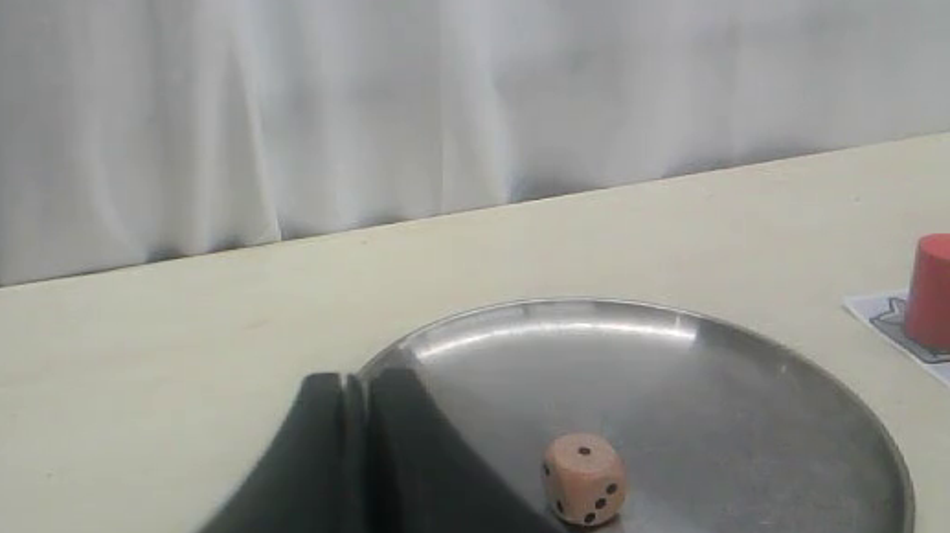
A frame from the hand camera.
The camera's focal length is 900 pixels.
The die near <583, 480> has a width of 3.4cm.
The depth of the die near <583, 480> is 37.6cm.
